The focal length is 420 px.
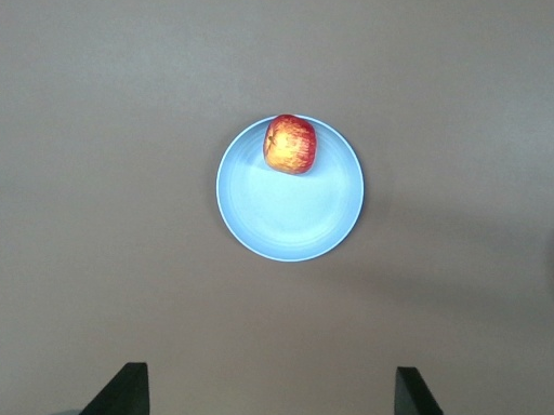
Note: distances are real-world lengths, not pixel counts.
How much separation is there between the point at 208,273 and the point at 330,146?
26.0 cm

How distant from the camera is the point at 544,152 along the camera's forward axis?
0.562 metres

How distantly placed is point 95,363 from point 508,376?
651 millimetres

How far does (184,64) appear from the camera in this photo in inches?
23.16

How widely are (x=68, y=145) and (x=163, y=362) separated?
0.358 metres

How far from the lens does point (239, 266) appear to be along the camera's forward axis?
62.5 centimetres

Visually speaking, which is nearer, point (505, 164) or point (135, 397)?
point (135, 397)

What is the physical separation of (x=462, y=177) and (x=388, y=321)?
236mm

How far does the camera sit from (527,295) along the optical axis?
0.593 meters

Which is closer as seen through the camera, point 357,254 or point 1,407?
point 357,254

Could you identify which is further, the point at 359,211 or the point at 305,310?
the point at 305,310

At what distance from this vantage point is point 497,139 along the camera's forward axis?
565 millimetres

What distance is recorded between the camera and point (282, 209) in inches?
23.60

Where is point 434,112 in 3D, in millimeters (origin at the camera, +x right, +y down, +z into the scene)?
(215, -129, 568)

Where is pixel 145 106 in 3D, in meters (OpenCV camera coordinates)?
(-0.182, -0.140, 0.602)

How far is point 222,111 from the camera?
1.947ft

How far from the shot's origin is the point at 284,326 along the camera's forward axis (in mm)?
633

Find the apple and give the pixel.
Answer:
(289, 145)
